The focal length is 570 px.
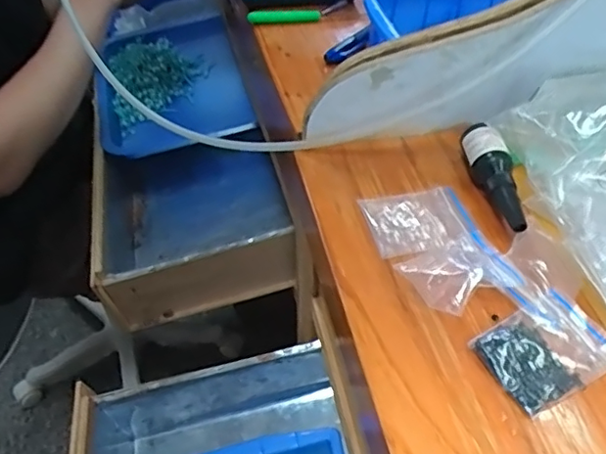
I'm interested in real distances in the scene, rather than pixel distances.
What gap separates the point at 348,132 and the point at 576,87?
0.501ft

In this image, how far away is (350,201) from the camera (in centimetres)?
37.3

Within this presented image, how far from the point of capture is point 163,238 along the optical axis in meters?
0.73

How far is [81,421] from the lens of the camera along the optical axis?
0.47 metres

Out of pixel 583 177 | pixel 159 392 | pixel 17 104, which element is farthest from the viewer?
pixel 17 104

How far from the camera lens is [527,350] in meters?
0.30

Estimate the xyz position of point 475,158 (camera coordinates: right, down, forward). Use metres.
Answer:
(0.116, -0.046, 0.386)

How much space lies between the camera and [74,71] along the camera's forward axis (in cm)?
58.8

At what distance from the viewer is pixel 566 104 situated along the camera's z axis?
1.221ft

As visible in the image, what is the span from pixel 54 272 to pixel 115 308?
0.715 feet

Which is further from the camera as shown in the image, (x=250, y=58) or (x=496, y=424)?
(x=250, y=58)

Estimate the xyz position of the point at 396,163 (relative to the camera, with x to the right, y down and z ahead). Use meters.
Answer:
(0.066, -0.044, 0.400)

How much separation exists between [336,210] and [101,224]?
0.34 metres

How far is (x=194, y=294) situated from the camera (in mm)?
624

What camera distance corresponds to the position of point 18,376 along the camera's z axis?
4.071 feet

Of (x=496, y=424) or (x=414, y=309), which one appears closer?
(x=496, y=424)

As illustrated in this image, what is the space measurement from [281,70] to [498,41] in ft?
0.60

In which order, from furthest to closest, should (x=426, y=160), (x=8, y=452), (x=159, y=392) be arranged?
(x=8, y=452), (x=159, y=392), (x=426, y=160)

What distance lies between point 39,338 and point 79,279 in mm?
587

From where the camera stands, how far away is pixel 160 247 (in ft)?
2.40

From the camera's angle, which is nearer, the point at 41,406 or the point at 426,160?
the point at 426,160

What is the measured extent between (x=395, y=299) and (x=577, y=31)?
216 millimetres

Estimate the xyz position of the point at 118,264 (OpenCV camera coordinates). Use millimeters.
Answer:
(-210, 43, 650)
